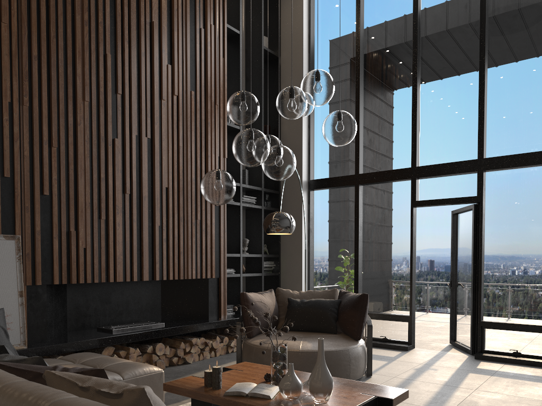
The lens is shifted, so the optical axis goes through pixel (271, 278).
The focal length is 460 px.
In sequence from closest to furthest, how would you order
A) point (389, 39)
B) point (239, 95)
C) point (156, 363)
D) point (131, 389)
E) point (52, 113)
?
point (131, 389), point (239, 95), point (52, 113), point (156, 363), point (389, 39)

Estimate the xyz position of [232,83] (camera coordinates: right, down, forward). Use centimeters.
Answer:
(-57, -285, 676)

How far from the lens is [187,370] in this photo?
17.1 ft

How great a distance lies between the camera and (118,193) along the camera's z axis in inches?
193

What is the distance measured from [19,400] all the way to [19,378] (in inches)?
8.7

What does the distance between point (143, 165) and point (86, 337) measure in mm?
1967

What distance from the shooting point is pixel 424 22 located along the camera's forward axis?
631 cm

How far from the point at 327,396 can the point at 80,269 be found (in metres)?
2.96

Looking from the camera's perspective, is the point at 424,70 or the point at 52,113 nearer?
the point at 52,113

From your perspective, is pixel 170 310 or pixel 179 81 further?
pixel 170 310

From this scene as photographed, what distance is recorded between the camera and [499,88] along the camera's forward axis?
18.9 ft

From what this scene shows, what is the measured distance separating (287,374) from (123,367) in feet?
4.79

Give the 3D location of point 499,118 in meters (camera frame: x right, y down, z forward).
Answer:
(2.85, -2.00, 5.78)

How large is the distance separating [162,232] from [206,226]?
727mm

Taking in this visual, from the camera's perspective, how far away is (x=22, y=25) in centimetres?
410

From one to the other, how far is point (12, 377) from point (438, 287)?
10378 millimetres

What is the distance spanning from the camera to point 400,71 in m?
6.52

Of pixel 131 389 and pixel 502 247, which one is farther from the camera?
pixel 502 247

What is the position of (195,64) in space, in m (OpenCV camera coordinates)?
(-0.95, -2.67, 5.77)

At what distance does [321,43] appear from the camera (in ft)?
23.9

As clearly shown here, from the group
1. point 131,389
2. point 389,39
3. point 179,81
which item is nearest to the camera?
point 131,389

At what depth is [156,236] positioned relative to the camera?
5.31 meters

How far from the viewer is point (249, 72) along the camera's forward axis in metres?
7.21
